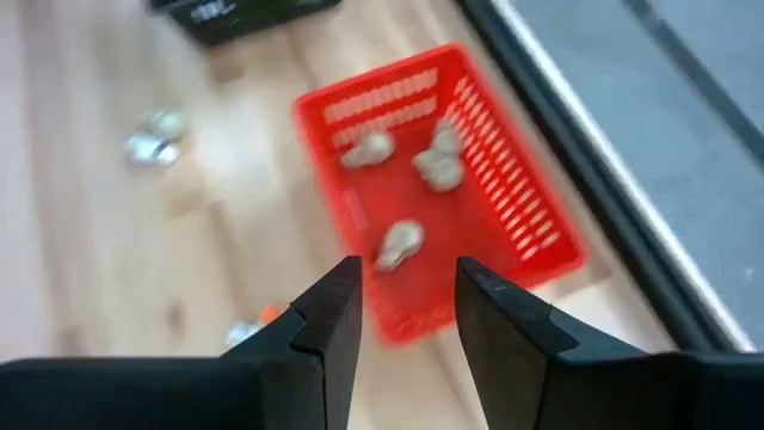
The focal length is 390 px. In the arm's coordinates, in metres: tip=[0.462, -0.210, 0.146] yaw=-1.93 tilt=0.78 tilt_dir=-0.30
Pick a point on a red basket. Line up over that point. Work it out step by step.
Red basket: at (513, 204)
Spot straight below the gripper: (411, 324)
Error right in the picture ≈ 0.066 m
Error up in the picture ≈ 0.075 m
Picture right, in the arm's axes = (cos(yaw), sin(yaw)) = (cos(-1.93), sin(-1.93)) = (-0.352, -0.936)
Picture up, in the arm's axes = (-sin(yaw), cos(yaw)) = (0.936, -0.352)
Move = error right * picture right + error up * picture up = 0.066 * (-0.352, -0.936) + 0.075 * (0.936, -0.352) = (0.047, -0.088) m
New position = tip + move = (0.462, -0.210) + (0.047, -0.088) = (0.509, -0.298) m
Length of the move = sqrt(0.047^2 + (-0.088)^2) = 0.100 m
Already lined up (within 0.02 m)? 0.100 >= 0.02, so no
